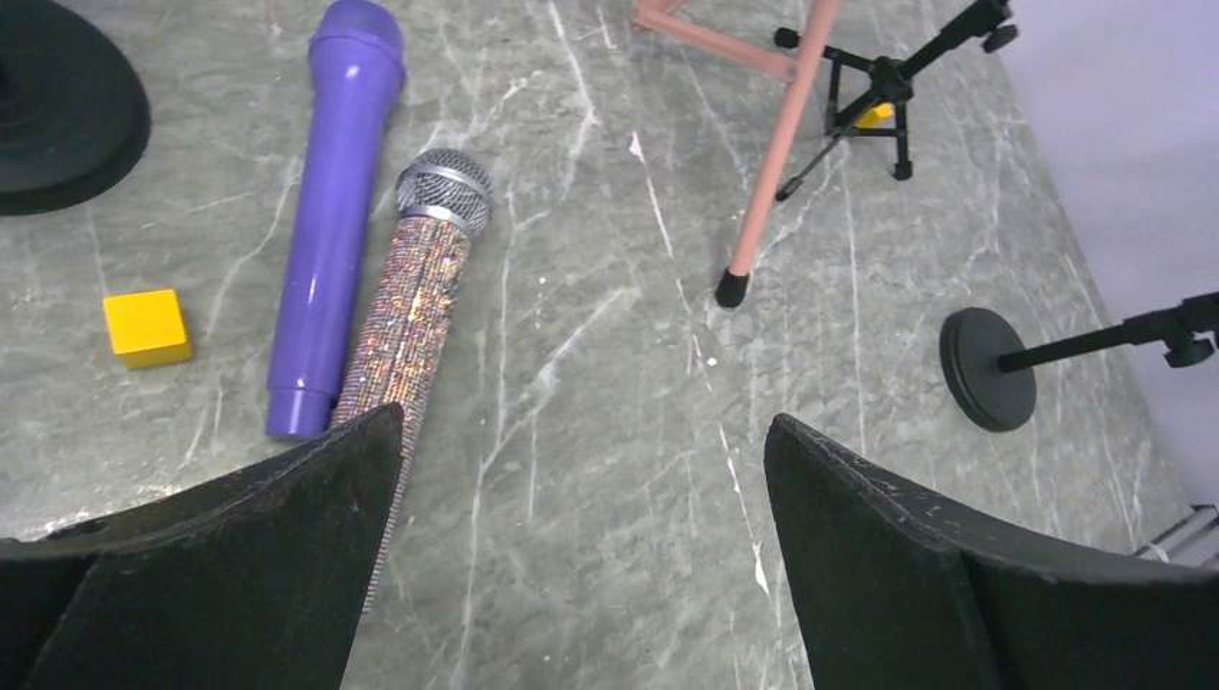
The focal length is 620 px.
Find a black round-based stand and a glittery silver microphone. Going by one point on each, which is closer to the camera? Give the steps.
Black round-based stand: at (996, 394), depth ≈ 53.7 cm
Glittery silver microphone: at (442, 180), depth ≈ 31.2 cm
Compare the depths: 31.2 < 53.7
Closer to the camera: glittery silver microphone
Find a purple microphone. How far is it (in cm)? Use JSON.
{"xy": [357, 65], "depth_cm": 31.3}
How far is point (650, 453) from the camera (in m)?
0.378
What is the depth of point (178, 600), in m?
0.072
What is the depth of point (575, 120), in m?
0.427
